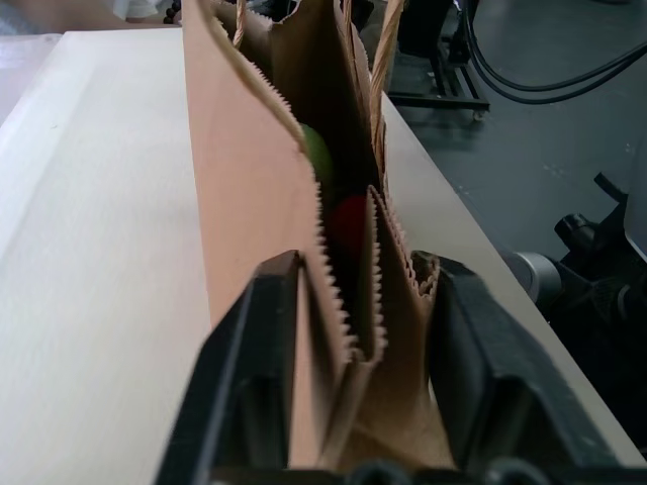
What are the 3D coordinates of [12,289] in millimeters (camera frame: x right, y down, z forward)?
(-170, 25, 215)

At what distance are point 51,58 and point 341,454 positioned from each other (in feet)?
1.762

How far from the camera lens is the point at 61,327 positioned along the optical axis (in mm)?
200

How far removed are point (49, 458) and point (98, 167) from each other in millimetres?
209

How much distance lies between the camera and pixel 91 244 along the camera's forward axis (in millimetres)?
241

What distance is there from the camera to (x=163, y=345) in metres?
0.196

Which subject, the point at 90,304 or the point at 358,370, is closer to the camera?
the point at 358,370

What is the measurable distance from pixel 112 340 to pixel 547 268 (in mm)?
421

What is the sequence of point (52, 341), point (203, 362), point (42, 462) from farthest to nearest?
point (52, 341) > point (42, 462) > point (203, 362)

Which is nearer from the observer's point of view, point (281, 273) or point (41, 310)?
point (281, 273)

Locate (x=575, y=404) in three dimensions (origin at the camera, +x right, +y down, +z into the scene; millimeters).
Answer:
(44, 28, 69)

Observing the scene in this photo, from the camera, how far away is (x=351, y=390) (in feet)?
0.235

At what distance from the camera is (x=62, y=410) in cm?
17.1

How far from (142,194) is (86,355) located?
0.124m

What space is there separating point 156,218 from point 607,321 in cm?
40.7

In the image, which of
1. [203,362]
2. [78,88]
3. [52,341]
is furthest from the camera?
[78,88]

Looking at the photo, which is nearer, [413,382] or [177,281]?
[413,382]

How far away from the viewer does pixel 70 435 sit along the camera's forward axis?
164 millimetres

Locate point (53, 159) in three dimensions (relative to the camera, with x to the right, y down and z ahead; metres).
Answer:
(-0.208, -0.066, 0.303)

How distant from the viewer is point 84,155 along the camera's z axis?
30.8 cm

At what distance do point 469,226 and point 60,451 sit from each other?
250 millimetres

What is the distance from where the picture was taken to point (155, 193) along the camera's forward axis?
0.908ft

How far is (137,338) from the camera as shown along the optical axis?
19.7 cm
